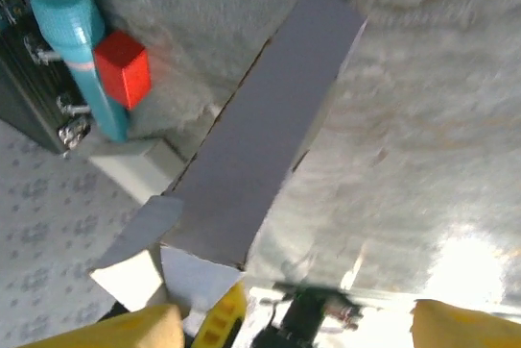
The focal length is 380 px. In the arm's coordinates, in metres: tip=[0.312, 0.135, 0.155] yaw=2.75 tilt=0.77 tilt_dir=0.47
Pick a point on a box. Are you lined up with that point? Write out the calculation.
Box: pixel (262, 130)
Spot straight below the gripper: (469, 18)
Offset right in the image ≈ -0.046 m
Offset up in the image ≈ -0.009 m
Image right, in the arm's axes = (cos(yaw), sin(yaw)) = (cos(2.75), sin(2.75)) = (-0.924, 0.382)
Image up, in the arm's axes = (-sin(yaw), cos(yaw)) = (-0.382, -0.924)
Move = offset right × image right + offset up × image up = -0.046 × (-0.924, 0.382) + (-0.009) × (-0.382, -0.924) = (0.046, -0.009) m
New position = tip + move = (0.312, 0.135) + (0.046, -0.009) = (0.358, 0.126) m
Distance to move = √(0.046² + (-0.009)²) = 0.047 m
Lined up (within 0.02 m)? 0.047 ≥ 0.02, so no
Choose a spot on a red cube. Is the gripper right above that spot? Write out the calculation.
Red cube: pixel (120, 67)
Spot straight below the gripper: (469, 18)
Offset right in the image ≈ -0.229 m
Offset up in the image ≈ -0.100 m
Image right, in the arm's axes = (cos(yaw), sin(yaw)) = (cos(2.75), sin(2.75)) = (-0.924, 0.382)
Image up, in the arm's axes = (-sin(yaw), cos(yaw)) = (-0.382, -0.924)
Move = offset right × image right + offset up × image up = -0.229 × (-0.924, 0.382) + (-0.100) × (-0.382, -0.924) = (0.250, 0.005) m
New position = tip + move = (0.312, 0.135) + (0.250, 0.005) = (0.562, 0.140) m
Distance to move = √(0.250² + 0.005²) = 0.250 m
Lined up (within 0.02 m)? 0.250 ≥ 0.02, so no
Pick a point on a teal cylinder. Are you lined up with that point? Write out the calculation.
Teal cylinder: pixel (67, 43)
Spot straight below the gripper: (469, 18)
Offset right in the image ≈ -0.259 m
Offset up in the image ≈ -0.080 m
Image right, in the arm's axes = (cos(yaw), sin(yaw)) = (cos(2.75), sin(2.75)) = (-0.924, 0.382)
Image up, in the arm's axes = (-sin(yaw), cos(yaw)) = (-0.382, -0.924)
Move = offset right × image right + offset up × image up = -0.259 × (-0.924, 0.382) + (-0.080) × (-0.382, -0.924) = (0.270, -0.025) m
New position = tip + move = (0.312, 0.135) + (0.270, -0.025) = (0.582, 0.110) m
Distance to move = √(0.270² + (-0.025)²) = 0.271 m
Lined up (within 0.02 m)? 0.271 ≥ 0.02, so no
